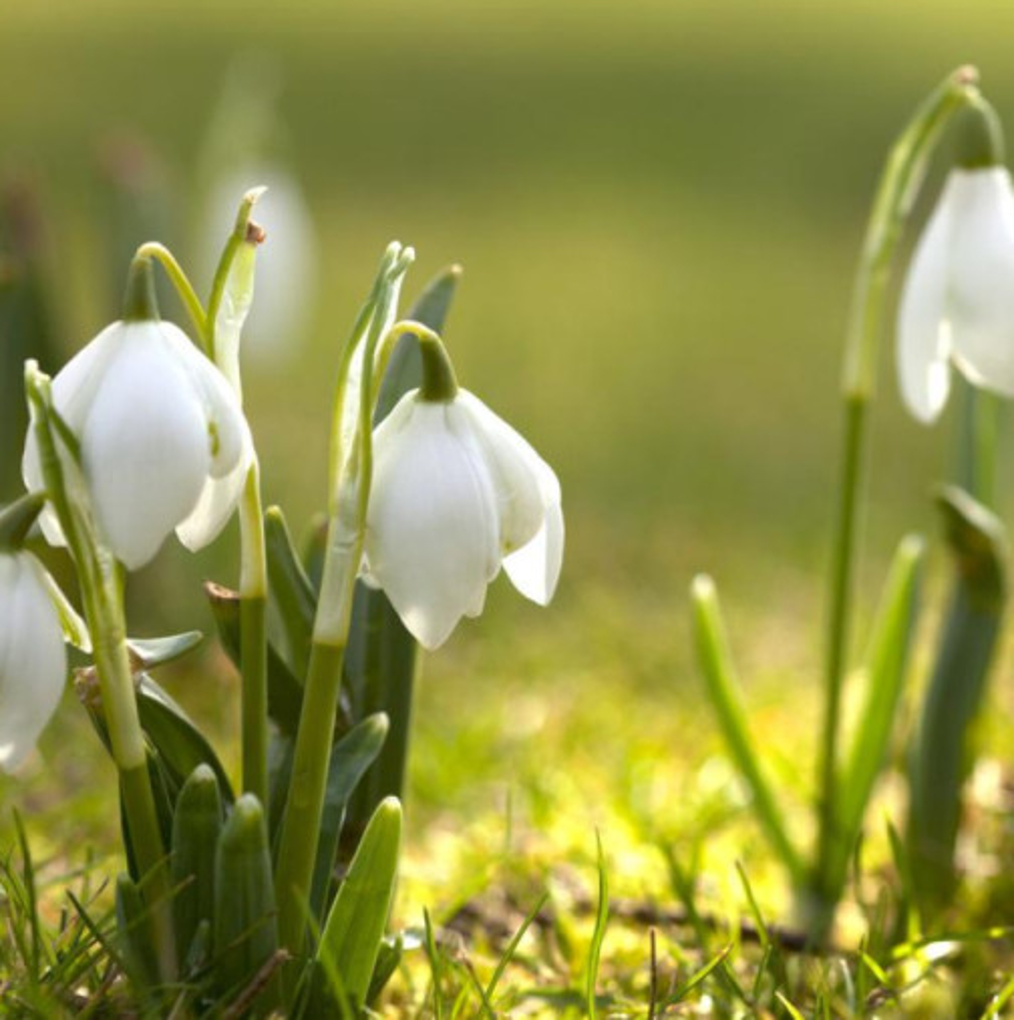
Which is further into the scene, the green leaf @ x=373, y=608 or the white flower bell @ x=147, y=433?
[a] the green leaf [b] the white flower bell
a
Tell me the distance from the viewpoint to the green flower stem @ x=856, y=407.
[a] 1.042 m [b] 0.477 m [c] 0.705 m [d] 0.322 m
d
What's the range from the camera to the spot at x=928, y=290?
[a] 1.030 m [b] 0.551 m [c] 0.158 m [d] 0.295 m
d
